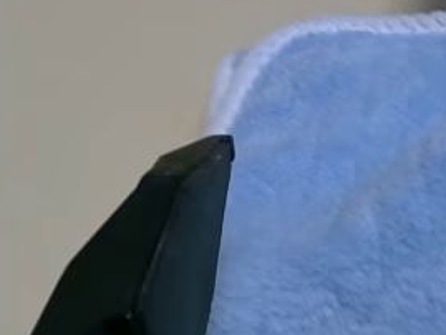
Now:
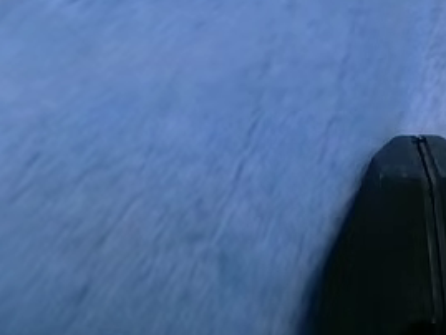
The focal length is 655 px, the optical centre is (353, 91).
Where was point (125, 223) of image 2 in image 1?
out of view
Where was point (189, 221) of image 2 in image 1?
out of view
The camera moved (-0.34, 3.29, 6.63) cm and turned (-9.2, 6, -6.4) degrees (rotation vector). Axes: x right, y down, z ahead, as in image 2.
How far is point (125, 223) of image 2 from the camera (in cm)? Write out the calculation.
In image 1: out of view, so can't triangulate
Depth ≈ 9.5 cm
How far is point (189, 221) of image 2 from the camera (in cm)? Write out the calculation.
In image 1: out of view, so can't triangulate
Depth ≈ 9.8 cm
